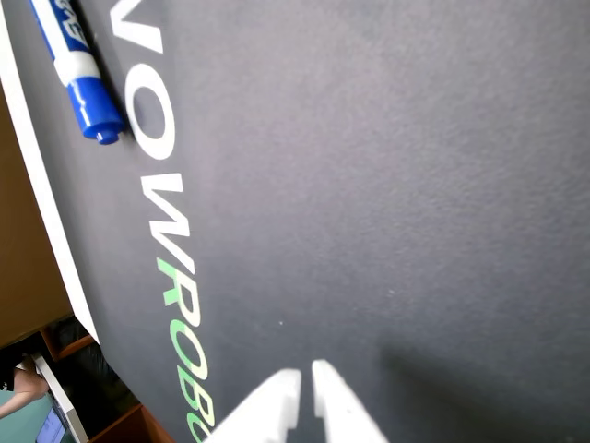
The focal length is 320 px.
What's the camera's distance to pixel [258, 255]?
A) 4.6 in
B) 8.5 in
A
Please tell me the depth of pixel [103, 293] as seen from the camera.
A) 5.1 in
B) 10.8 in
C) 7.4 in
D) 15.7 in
B
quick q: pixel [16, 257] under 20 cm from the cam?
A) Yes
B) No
B
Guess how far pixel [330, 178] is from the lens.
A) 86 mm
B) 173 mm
A
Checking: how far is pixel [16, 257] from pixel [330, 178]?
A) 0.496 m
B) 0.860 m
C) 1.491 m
A
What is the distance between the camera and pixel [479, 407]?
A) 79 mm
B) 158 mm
A
